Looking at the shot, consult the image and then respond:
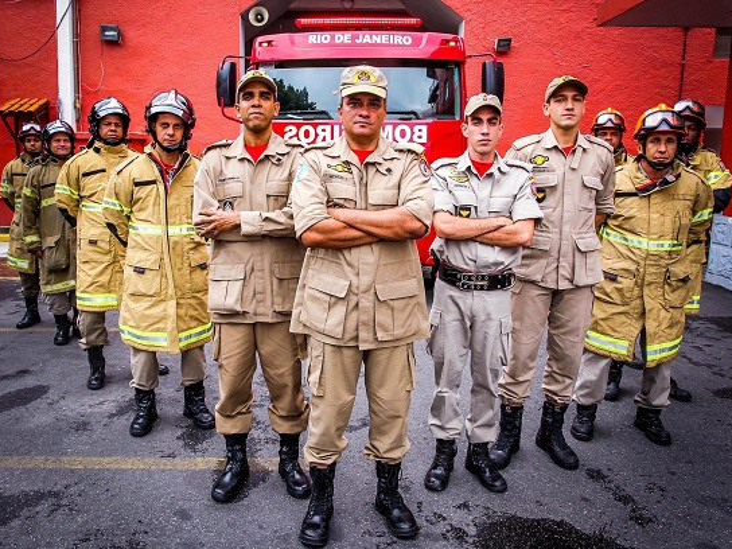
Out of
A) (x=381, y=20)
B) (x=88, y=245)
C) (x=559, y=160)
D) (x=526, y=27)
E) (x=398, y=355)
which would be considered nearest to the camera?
(x=398, y=355)

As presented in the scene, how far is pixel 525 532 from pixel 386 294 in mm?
1375

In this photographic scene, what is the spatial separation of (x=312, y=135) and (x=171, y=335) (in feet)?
11.3

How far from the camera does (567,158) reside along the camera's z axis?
11.4 feet

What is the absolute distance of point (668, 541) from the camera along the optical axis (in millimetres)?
2785

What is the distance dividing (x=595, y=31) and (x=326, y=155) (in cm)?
1085

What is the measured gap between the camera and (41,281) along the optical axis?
581 centimetres

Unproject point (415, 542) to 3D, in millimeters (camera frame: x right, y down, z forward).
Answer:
(234, 1280, 2742)

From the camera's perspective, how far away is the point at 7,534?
9.08 feet

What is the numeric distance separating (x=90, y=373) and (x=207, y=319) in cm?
157

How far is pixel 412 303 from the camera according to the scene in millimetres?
2773

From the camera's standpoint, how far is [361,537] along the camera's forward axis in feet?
9.11

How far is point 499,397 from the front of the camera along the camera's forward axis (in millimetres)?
3600

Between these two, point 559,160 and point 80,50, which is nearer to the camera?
point 559,160

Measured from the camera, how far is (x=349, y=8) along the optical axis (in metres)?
12.6

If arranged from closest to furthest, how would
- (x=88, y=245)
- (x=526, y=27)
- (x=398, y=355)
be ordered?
(x=398, y=355) < (x=88, y=245) < (x=526, y=27)

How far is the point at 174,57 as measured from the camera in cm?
1167

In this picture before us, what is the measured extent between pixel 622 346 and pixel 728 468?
0.93 metres

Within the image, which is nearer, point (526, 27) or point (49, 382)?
point (49, 382)

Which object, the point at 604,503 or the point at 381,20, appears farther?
the point at 381,20

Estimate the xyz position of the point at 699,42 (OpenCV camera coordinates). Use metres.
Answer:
(6.69, -4.66, 11.51)

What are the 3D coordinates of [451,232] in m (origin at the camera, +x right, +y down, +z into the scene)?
(0.45, -0.22, 3.03)

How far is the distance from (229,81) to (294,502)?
15.3 ft
